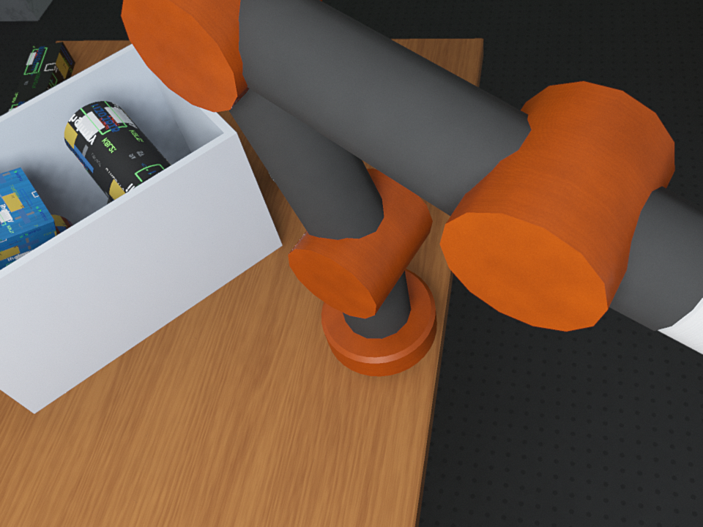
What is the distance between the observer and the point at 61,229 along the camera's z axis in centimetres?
71.4

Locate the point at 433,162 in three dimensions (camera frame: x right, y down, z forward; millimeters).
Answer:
(40, -49, 323)

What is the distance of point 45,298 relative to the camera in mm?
578

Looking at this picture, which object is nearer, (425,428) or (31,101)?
(425,428)

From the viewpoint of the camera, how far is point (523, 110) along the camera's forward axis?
0.341 metres

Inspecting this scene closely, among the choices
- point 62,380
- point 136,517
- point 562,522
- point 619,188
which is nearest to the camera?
point 619,188

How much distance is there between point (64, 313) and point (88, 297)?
0.025 meters

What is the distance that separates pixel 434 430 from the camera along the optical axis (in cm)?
123.7

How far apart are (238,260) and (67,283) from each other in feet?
0.582

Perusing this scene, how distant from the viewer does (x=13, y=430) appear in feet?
2.138

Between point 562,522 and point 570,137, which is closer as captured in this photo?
point 570,137

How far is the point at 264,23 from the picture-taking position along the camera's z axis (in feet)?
1.176

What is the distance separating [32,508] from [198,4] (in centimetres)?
48.4

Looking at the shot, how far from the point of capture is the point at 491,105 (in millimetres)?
323

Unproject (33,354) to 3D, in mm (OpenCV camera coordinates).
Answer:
(-291, 83, 610)

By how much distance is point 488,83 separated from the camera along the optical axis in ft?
5.732

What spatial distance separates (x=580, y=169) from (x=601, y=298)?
0.185 ft

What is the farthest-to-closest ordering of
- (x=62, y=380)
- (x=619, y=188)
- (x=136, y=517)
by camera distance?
(x=62, y=380), (x=136, y=517), (x=619, y=188)

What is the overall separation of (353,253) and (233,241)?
0.225 m

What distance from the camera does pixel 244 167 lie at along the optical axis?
62.6 centimetres

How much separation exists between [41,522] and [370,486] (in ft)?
0.971

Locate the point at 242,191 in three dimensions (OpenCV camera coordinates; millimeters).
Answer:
(-106, -70, 642)
